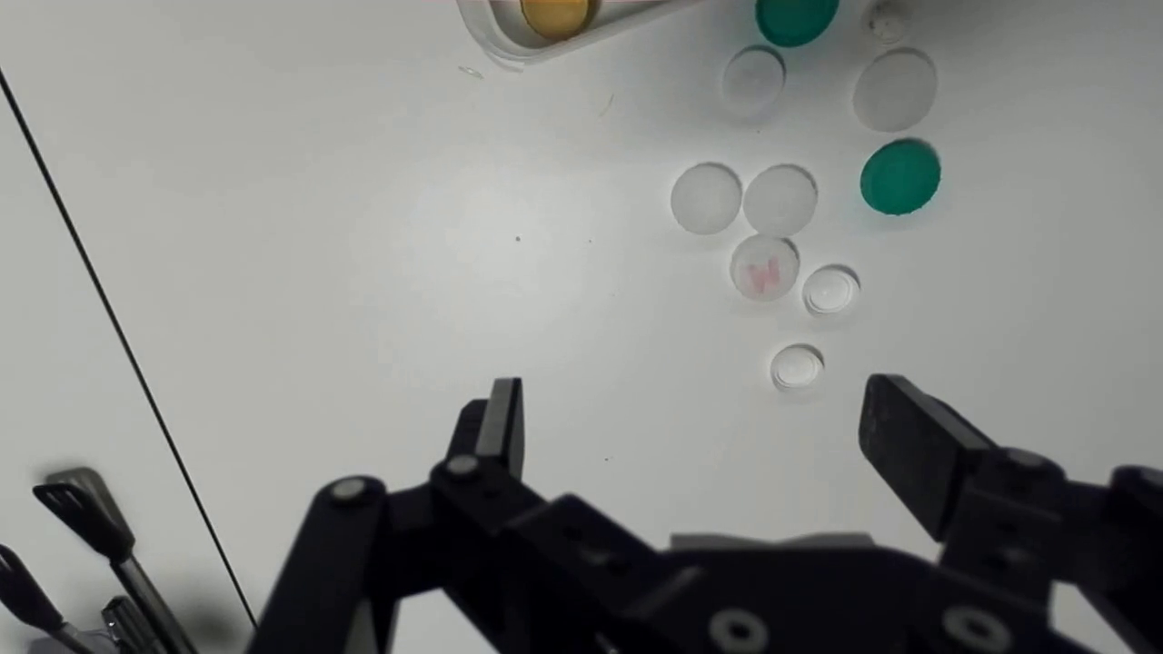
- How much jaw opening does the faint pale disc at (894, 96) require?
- 1.6 inches
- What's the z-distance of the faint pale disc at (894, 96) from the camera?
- 13.1 inches
